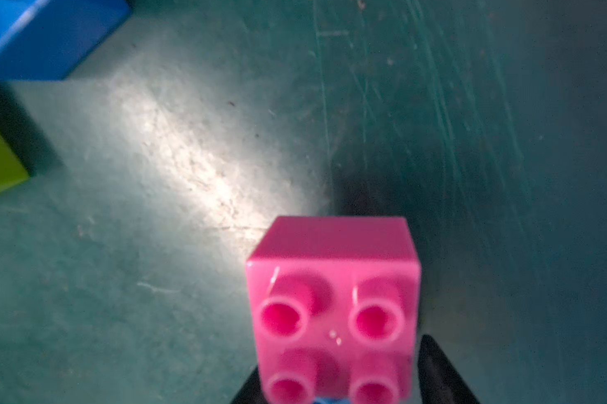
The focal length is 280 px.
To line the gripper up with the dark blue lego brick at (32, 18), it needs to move 2.7 in to the left.
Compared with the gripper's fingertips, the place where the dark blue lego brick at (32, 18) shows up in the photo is higher.
